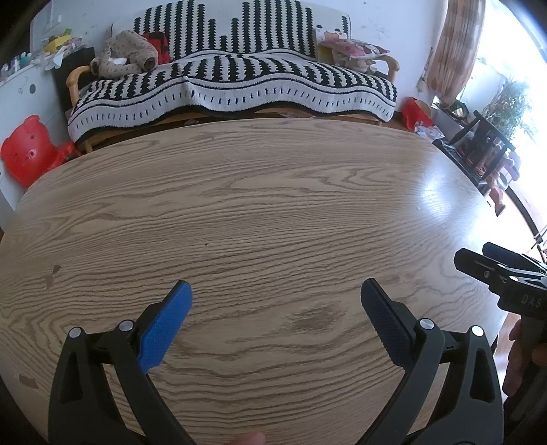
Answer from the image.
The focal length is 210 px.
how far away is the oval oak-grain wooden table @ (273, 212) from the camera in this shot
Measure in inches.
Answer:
Close to 9.7 in.
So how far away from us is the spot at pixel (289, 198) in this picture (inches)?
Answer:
I'd say 10.4 in.
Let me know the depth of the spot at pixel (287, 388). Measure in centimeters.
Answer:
Looks like 13.1 cm.
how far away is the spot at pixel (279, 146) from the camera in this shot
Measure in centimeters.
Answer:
About 33.9 cm from the camera.
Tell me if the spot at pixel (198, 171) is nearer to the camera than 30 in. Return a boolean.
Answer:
True
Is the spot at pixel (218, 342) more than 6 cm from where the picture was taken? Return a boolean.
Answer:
True
